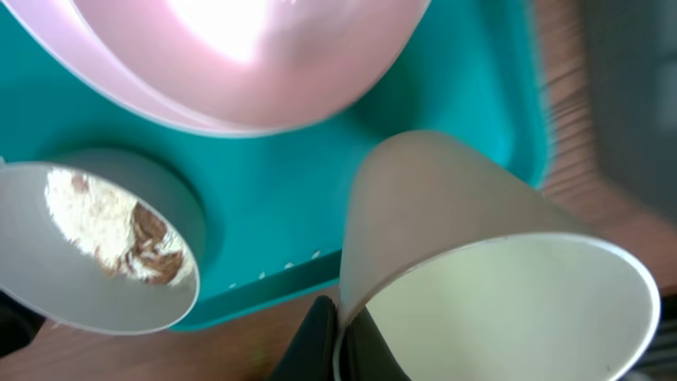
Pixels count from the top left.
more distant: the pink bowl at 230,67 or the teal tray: teal tray
